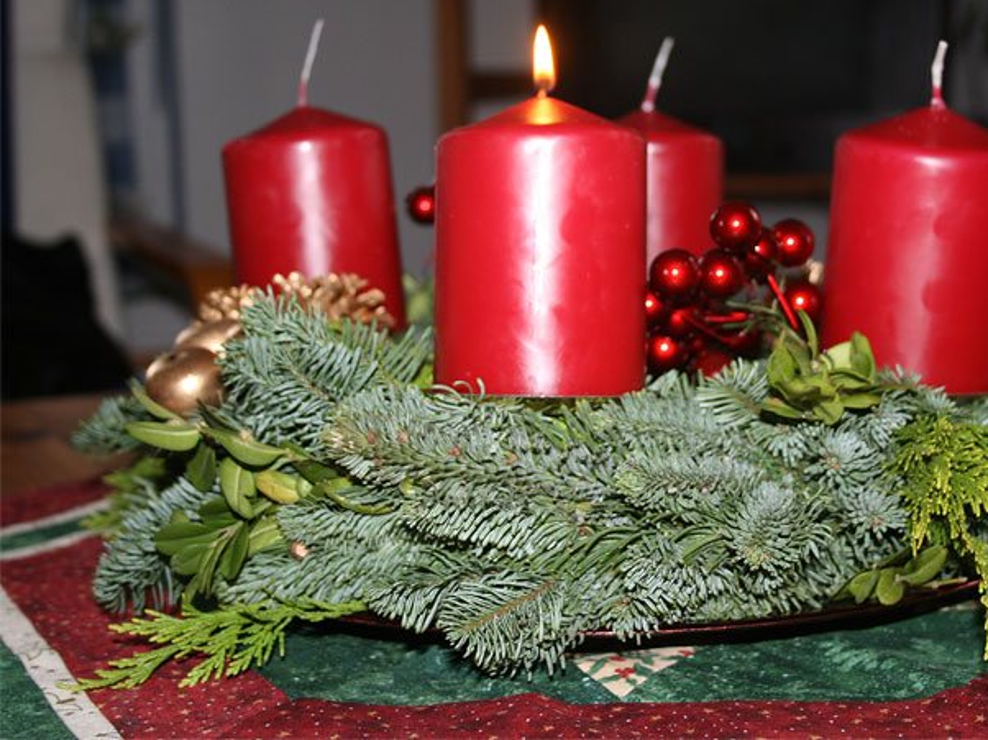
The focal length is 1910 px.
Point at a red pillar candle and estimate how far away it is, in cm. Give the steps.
Position in the image: (542, 253)
Edges: (539, 40), (542, 394)
Size in the image = √((542 − 539)² + (394 − 40)²) = 354 px
Actual size ≈ 12.0 cm
Depth = focal length × actual size ÷ size in the image = 1910 × 12.0 ÷ 354 = 64.7 cm
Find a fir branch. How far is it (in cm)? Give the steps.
Position in the image: (210, 640)
Edges: (76, 686), (361, 604)
Size in the image = √((361 − 76)² + (686 − 604)²) = 297 px
Actual size ≈ 9.5 cm
Depth = focal length × actual size ÷ size in the image = 1910 × 9.5 ÷ 297 = 61.1 cm
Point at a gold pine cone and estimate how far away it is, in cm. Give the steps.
Position in the image: (309, 294)
Edges: (202, 299), (383, 299)
Size in the image = 383 − 202 = 181 px
Actual size ≈ 7.1 cm
Depth = focal length × actual size ÷ size in the image = 1910 × 7.1 ÷ 181 = 74.9 cm
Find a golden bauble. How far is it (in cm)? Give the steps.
Position in the image: (184, 379)
Edges: (146, 383), (219, 376)
Size in the image = √((219 − 146)² + (383 − 376)²) = 73 px
Actual size ≈ 2.6 cm
Depth = focal length × actual size ÷ size in the image = 1910 × 2.6 ÷ 73 = 68.0 cm
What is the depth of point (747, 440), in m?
0.636
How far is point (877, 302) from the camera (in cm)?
69.4
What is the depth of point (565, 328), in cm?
64.6
